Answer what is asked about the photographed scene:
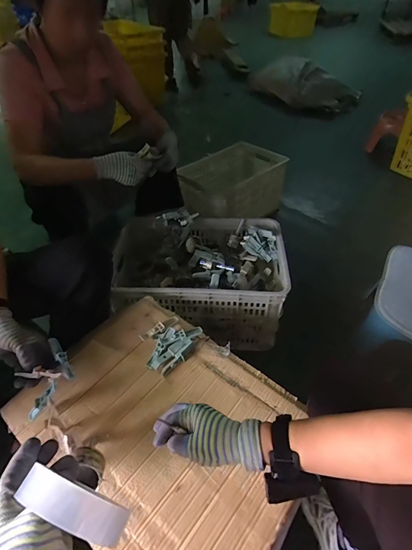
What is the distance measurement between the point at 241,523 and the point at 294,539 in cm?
30.6

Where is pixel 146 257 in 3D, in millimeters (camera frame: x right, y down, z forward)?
(-192, -56, 1000)

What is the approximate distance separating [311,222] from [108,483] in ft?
4.271

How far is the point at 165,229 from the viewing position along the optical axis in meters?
1.040

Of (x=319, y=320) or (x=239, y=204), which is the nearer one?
(x=319, y=320)

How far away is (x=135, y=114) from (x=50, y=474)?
45.78 inches

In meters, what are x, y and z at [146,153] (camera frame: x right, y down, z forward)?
(-0.177, -0.364, 0.923)

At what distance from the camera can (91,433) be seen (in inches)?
22.45

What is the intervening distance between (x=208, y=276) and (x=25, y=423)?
0.570 meters

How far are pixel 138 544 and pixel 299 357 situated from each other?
30.54 inches

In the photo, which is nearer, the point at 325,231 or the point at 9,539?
the point at 9,539

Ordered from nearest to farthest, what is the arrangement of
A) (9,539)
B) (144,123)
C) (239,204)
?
(9,539)
(144,123)
(239,204)

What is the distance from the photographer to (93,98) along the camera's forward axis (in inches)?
40.15

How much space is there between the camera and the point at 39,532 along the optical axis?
0.280 metres

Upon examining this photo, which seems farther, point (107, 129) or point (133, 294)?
point (107, 129)

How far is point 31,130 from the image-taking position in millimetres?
894

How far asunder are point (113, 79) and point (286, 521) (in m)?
1.329

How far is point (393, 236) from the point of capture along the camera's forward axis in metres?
1.384

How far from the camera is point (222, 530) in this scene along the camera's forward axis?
472mm

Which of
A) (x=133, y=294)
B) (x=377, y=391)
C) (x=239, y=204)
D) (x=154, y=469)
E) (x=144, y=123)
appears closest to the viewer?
(x=154, y=469)

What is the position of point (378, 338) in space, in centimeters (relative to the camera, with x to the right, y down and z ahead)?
(51.9, 18.9, 92.6)

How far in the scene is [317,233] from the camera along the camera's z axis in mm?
1483

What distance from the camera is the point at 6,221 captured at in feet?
6.048
